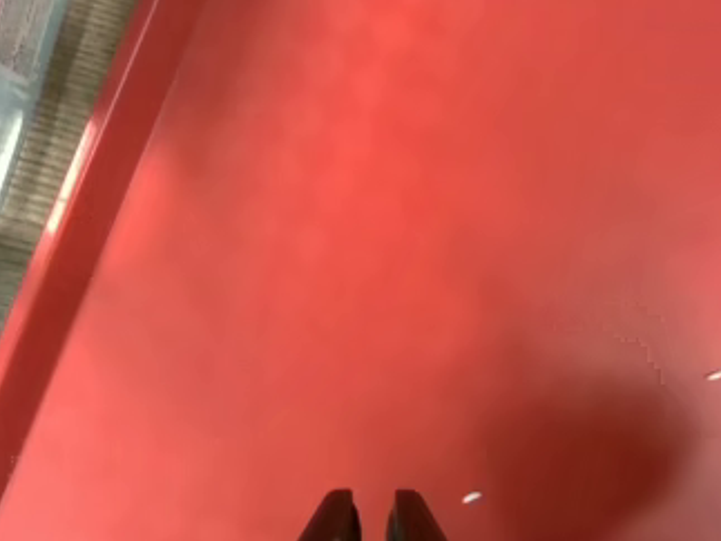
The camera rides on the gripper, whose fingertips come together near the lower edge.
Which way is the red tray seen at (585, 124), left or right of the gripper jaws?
Right.
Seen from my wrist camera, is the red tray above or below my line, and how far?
Up: 0.9 centimeters.
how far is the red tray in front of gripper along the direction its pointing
17.0 centimeters.
